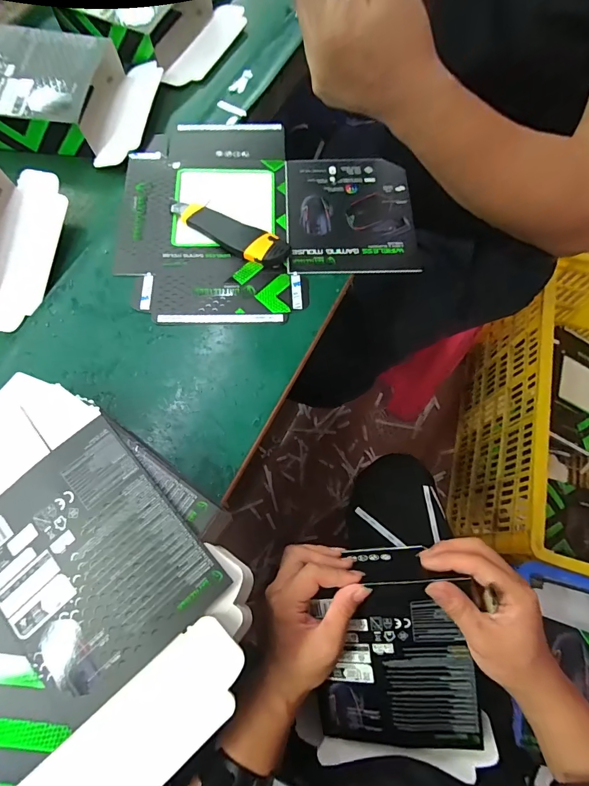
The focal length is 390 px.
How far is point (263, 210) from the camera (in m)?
0.481
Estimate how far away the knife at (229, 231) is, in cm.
47.4
